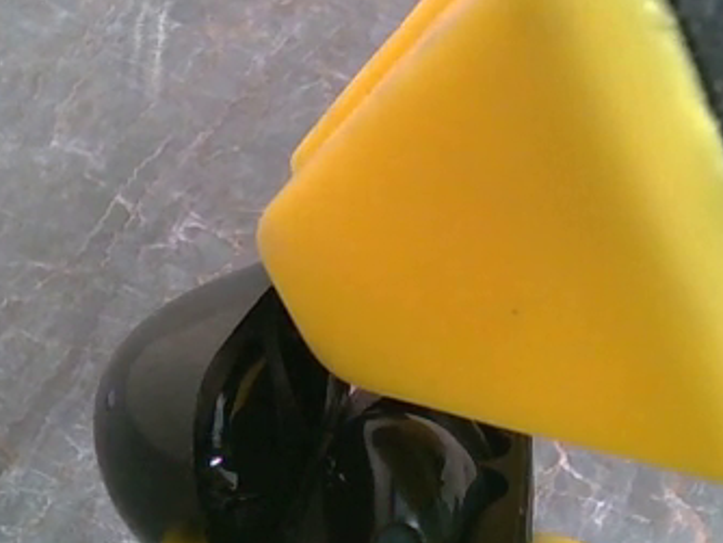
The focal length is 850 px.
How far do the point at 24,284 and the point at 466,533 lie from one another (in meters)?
0.291

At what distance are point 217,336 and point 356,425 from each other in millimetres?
15

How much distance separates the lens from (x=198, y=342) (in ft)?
0.236

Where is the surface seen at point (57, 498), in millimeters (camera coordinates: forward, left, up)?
(269, 95, -71)

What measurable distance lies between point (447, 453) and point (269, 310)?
2.1 cm

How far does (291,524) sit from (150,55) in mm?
437

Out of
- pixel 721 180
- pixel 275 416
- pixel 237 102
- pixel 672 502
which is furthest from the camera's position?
pixel 237 102

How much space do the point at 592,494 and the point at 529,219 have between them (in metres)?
0.320

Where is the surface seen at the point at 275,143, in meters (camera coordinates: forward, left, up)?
(0.449, 0.044, 0.067)

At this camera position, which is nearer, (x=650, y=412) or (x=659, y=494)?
(x=650, y=412)

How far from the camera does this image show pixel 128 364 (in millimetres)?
72

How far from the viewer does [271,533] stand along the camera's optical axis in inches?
2.91

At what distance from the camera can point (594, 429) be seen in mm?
52

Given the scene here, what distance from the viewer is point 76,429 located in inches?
11.37

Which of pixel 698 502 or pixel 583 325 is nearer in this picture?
pixel 583 325

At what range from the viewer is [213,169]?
41.6cm

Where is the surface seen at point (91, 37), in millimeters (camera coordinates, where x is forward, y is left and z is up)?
(466, 145, 127)

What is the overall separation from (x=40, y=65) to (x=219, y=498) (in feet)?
1.356

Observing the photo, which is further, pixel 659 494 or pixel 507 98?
pixel 659 494

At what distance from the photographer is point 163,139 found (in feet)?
1.380

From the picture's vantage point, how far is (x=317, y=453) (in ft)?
0.274

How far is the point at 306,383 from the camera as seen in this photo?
87 mm

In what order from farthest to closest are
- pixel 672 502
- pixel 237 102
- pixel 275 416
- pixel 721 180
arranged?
1. pixel 237 102
2. pixel 672 502
3. pixel 275 416
4. pixel 721 180
